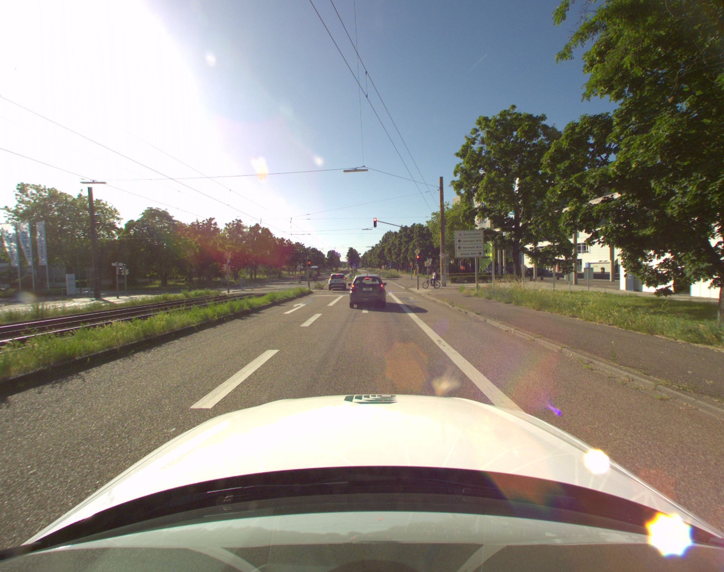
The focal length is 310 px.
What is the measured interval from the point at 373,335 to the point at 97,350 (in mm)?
5513

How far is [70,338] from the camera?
18.8ft

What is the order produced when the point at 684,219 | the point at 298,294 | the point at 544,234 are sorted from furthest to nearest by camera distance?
1. the point at 298,294
2. the point at 544,234
3. the point at 684,219

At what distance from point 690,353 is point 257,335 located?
8.78m

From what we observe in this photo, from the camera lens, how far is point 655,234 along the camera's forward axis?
7720 millimetres

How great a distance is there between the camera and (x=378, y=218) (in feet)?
106

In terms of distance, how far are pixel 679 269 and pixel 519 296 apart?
514 cm

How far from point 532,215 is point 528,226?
201 centimetres

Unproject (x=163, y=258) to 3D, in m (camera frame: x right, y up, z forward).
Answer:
(-29.34, 4.01, 46.92)

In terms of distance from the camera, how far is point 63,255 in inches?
1938

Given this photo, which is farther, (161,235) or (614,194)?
(161,235)

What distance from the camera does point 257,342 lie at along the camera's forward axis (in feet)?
23.5

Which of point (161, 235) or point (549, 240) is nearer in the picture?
point (549, 240)

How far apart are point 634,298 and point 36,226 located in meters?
73.9

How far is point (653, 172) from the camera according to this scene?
687 centimetres

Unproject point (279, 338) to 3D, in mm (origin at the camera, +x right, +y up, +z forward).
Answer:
(-1990, -1242, 7637)

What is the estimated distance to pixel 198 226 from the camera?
52536 millimetres

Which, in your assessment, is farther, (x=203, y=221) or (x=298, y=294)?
(x=203, y=221)

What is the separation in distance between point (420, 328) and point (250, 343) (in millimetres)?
4449

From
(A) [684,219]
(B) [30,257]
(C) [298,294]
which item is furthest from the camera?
(B) [30,257]

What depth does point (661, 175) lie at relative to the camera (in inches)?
266

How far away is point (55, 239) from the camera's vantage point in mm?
48677

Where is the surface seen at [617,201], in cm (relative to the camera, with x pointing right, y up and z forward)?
(684, 224, 825)
